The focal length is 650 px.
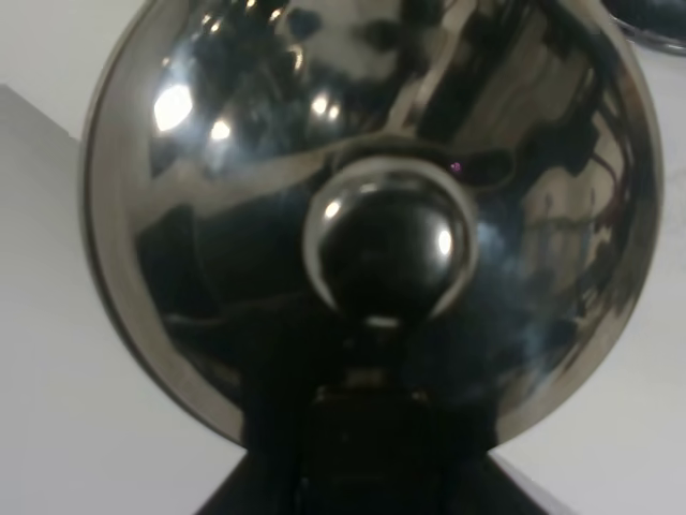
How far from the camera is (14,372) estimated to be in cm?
40.1

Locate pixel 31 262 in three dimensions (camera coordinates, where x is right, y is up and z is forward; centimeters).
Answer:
(-20.4, -0.1, 42.2)

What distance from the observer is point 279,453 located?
97 millimetres

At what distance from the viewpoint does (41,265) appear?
1.395ft

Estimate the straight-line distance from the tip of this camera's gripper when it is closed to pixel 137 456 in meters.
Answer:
0.354

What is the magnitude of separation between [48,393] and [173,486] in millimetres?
102

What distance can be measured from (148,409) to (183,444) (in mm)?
35

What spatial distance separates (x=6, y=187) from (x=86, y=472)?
189 mm

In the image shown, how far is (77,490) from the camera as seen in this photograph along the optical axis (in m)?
0.407

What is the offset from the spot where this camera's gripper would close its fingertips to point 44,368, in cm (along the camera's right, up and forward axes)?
(-19.4, -3.8, 28.8)

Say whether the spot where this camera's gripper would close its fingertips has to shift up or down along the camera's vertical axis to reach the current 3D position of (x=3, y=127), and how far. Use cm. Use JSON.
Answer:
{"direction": "up", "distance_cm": 11.6}

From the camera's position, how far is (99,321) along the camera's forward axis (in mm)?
438

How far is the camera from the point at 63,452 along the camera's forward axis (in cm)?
40.7

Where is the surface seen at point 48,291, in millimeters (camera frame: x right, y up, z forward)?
(-194, -20, 425)

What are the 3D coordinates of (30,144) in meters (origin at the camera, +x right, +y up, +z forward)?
(-0.211, 0.077, 0.436)

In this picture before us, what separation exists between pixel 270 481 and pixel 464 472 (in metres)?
0.027

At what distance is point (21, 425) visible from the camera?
15.63 inches

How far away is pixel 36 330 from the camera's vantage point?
0.415 m

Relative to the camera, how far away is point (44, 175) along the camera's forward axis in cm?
43.7

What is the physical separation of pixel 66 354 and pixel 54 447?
58mm
